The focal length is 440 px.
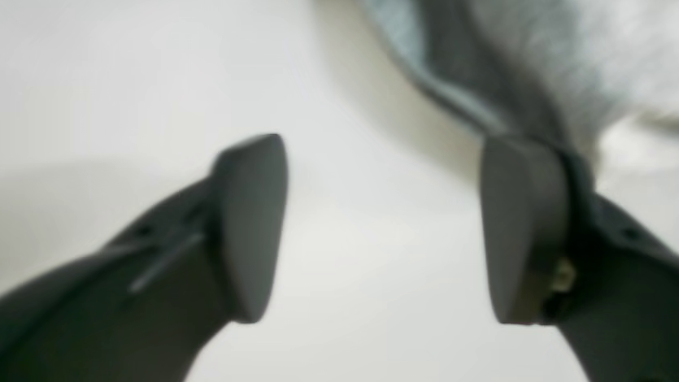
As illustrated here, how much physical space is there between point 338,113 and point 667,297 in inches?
4.57

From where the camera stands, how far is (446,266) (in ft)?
0.565

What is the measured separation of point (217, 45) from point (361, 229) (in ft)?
0.268

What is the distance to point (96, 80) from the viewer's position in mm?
162

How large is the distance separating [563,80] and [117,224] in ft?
0.555

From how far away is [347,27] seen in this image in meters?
0.146

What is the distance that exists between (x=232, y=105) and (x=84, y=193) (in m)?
0.067

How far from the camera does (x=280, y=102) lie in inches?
6.19

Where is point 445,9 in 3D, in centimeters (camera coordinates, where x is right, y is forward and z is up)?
(3.5, 14.2, 6.0)

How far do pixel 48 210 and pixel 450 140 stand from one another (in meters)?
0.152

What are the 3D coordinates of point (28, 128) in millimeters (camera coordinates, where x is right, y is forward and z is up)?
(-109, 170, 22)

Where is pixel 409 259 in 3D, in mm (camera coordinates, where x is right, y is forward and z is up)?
(28, 173, -27)

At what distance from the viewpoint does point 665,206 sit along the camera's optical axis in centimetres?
15.9

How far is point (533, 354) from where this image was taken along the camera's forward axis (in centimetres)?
18.2

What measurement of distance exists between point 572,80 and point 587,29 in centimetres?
1.6

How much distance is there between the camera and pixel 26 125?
0.170 meters

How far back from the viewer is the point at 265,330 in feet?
0.625

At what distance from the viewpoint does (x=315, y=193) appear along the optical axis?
16.7 cm

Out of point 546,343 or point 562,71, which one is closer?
point 562,71
